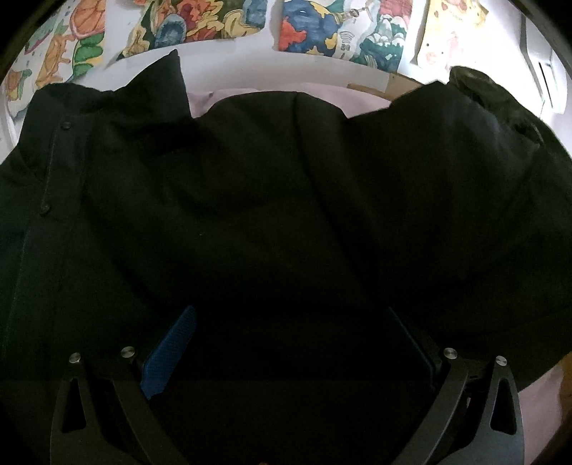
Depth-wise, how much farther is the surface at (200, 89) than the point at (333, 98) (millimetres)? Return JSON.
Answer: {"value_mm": 57}
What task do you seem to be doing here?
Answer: Probably handling or folding dark clothing
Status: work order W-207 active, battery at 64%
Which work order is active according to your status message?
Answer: W-207
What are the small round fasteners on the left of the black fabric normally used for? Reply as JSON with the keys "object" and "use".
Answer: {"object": "button", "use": "fastening a garment closed"}
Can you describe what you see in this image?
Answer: A large piece of black fabric, with what look like buttons at the left, fills most of the view above the two dark gripper fingers, with a pale pink surface and colourful cartoon-like prints behind it.
